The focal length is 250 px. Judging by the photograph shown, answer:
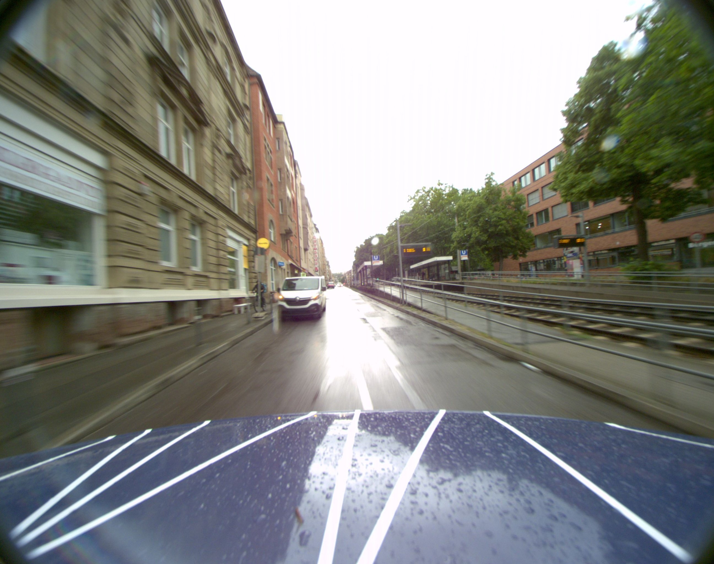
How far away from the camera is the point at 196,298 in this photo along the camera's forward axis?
9436mm

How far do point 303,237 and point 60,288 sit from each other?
38.2m

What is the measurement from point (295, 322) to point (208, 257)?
4.54 meters

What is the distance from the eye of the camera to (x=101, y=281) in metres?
5.83

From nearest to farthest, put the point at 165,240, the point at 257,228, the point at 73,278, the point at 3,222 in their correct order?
the point at 73,278
the point at 3,222
the point at 165,240
the point at 257,228

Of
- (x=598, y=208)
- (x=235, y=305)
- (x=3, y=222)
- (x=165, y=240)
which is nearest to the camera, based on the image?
(x=3, y=222)

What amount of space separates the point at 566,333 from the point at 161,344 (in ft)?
34.7

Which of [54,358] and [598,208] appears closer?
[54,358]

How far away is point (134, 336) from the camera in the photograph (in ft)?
20.6

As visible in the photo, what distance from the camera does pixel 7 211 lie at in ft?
19.5

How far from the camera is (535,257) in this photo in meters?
37.6

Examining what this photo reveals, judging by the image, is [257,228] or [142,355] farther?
[257,228]

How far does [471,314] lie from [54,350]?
37.9 ft

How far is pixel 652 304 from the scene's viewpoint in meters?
10.0

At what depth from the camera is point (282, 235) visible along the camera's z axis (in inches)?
1038

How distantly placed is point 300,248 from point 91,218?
3239cm

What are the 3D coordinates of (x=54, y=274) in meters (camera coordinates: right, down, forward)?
(-6.40, -0.21, 5.28)

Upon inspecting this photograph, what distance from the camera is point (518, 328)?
7.40 m

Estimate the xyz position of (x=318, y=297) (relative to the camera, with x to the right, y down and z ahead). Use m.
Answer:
(-1.78, 0.55, 11.07)

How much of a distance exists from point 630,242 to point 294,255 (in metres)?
36.4

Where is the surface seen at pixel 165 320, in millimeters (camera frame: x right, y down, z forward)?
(-6236, 1145, 8125)

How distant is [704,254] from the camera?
22131mm

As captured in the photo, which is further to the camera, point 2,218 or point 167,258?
point 167,258
